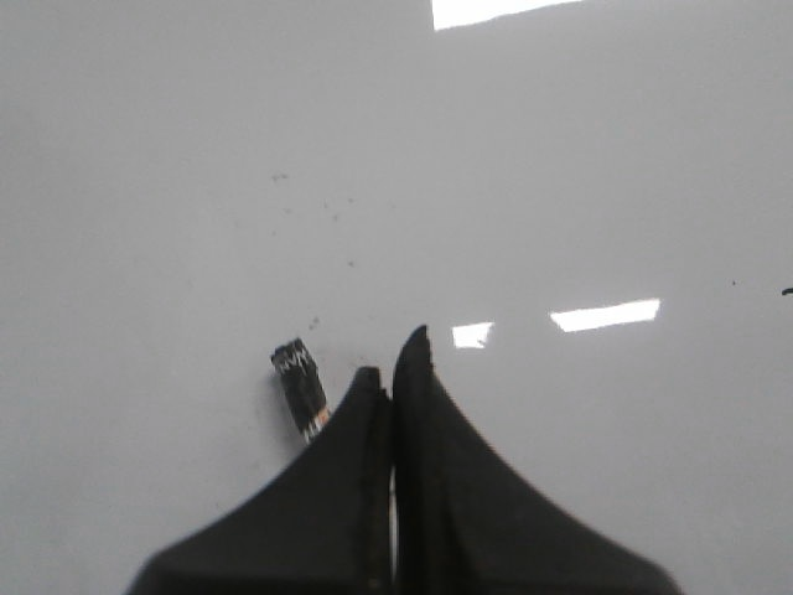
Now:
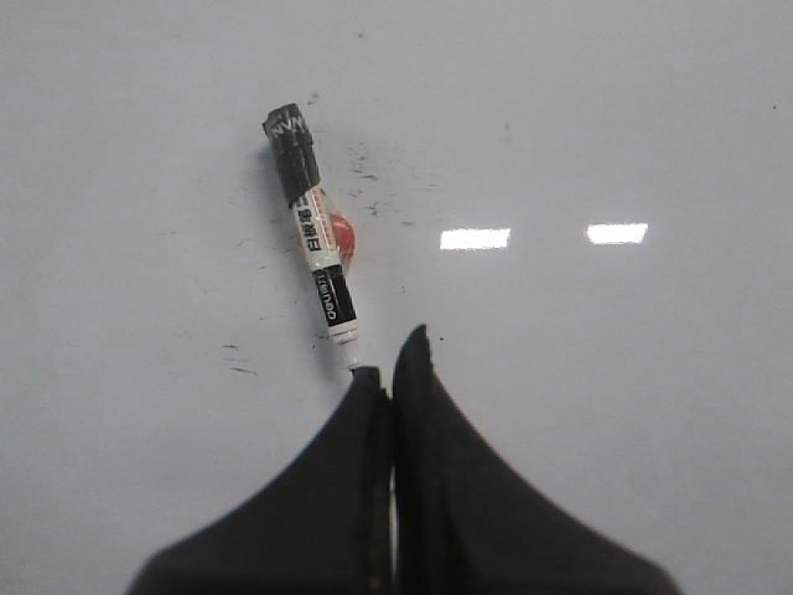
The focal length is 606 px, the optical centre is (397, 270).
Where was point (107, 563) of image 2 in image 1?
out of view
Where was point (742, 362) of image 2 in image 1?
[747, 536]
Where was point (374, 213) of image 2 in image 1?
hidden
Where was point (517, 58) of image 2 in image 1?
[492, 266]
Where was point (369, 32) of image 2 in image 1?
[358, 258]
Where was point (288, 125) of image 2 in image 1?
[293, 361]
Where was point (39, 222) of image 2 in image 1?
[71, 467]
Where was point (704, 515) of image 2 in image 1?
out of view
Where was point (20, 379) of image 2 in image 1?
out of view
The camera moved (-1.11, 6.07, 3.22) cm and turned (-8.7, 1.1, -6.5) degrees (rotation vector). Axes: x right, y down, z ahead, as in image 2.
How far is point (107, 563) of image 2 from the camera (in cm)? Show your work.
Same point in image 1: out of view, so can't triangulate
Estimated depth ≈ 30.9 cm
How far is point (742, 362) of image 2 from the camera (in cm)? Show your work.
Same point in image 1: (747, 536)
Lens distortion: small
Without the rotation = (747, 536) rotated by (8.7, -1.1, 6.5) degrees = (688, 464)
Disparity in y = 464 - 362 = 102 px
Pixels from centre = 464 - 270 = 194 px
Depth = (focal length * move down - pixels from centre * move ahead) / disparity = (606 * 6.07 - 194 * 3.22) / 102 = (3678.42 - 624.68) / 102 = 3053.74 / 102 = 29.9 cm
